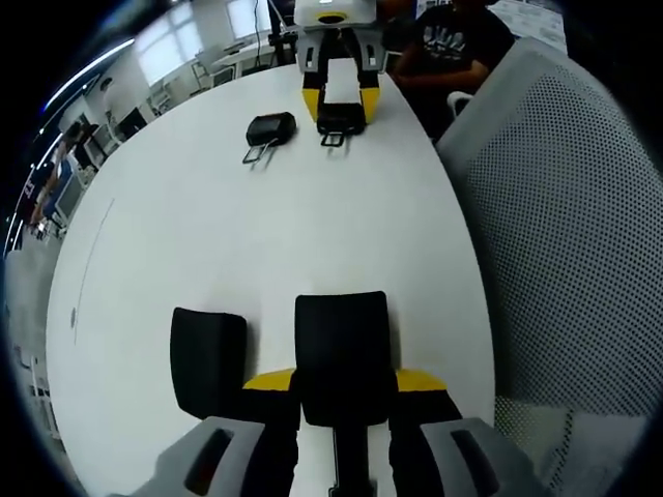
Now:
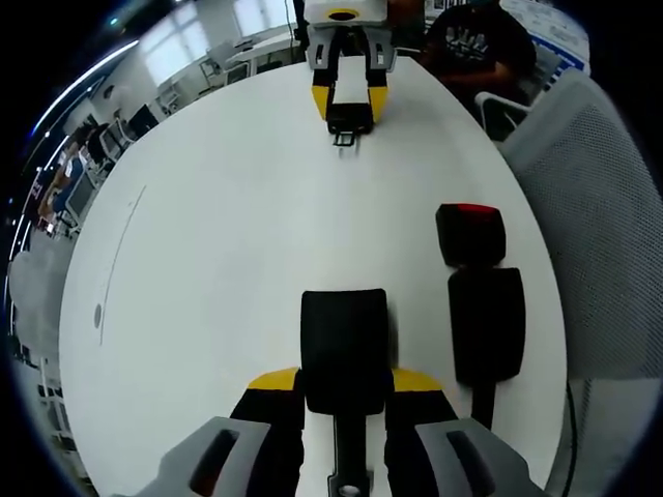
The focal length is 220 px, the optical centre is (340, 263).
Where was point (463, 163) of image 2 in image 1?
[384, 161]
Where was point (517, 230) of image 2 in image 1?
[443, 238]
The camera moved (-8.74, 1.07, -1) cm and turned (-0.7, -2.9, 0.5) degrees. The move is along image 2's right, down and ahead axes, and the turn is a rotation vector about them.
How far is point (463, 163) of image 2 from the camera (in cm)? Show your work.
Match in image 1: (384, 161)
Lens distortion: too large to triangulate
Estimated depth ~ 20.1 cm
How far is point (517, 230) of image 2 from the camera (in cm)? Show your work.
Match in image 1: (443, 238)
Lens distortion: too large to triangulate
Estimated depth ~ 16.3 cm
